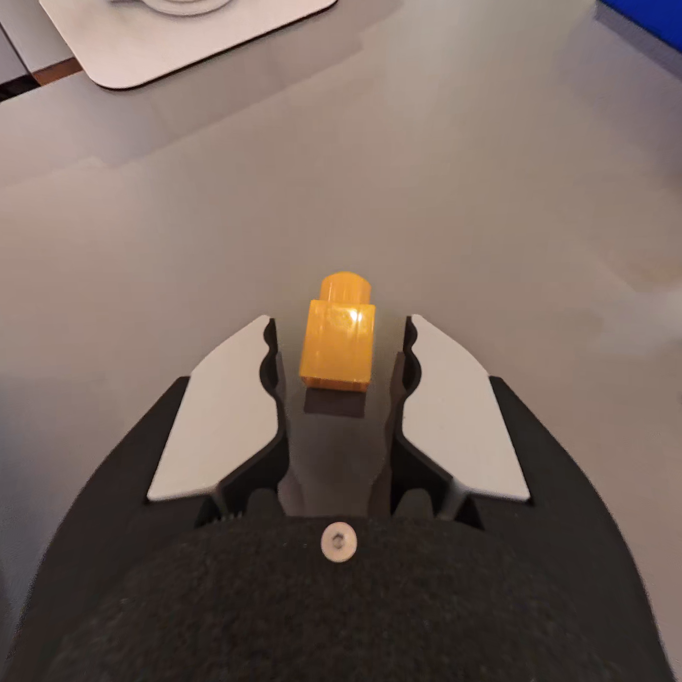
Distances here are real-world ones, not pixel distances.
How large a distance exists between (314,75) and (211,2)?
0.114m

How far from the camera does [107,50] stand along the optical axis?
0.230 meters

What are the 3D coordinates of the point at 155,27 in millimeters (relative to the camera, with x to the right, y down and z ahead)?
(-152, -257, 239)

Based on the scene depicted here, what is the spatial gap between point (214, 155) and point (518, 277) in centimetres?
21.9

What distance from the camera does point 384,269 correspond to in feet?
0.584

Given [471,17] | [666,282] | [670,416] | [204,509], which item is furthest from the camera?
[471,17]

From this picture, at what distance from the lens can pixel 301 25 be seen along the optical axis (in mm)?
247

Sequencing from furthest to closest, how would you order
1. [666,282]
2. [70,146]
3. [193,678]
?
[70,146] → [666,282] → [193,678]

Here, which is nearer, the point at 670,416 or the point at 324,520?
the point at 324,520

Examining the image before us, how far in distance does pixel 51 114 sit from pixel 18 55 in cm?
7.9

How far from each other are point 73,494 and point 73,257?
135 mm

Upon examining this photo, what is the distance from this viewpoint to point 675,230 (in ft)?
0.609

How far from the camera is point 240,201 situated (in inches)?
7.60

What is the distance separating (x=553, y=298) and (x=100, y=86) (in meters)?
0.357

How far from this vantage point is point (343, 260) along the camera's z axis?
0.180 metres

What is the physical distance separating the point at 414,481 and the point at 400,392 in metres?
0.086

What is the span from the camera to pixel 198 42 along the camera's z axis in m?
0.233

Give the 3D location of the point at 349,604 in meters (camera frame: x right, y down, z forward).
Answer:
(0.001, 0.038, 0.043)

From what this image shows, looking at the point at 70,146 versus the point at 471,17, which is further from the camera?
the point at 471,17

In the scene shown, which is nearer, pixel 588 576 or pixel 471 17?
pixel 588 576

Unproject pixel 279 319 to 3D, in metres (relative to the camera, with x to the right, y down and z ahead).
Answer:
(-0.035, -0.013, 0.169)

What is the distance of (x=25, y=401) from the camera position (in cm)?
15.5

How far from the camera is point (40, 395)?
0.156 metres
